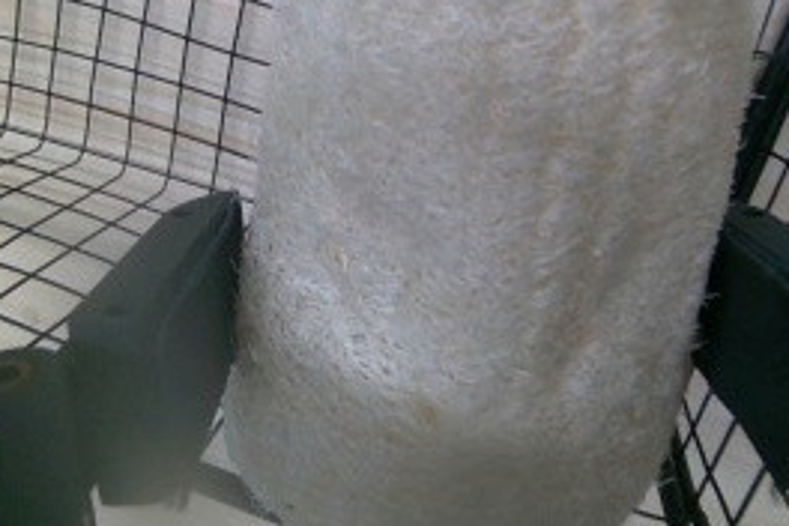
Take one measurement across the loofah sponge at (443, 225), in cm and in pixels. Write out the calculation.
Real span ≈ 5.4 cm
Edges: (259, 197), (705, 267)
Apparent span = √((705 − 259)² + (267 − 197)²) = 451 px
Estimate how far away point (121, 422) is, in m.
0.07
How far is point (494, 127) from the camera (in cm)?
6.4
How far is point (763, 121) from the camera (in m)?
0.14
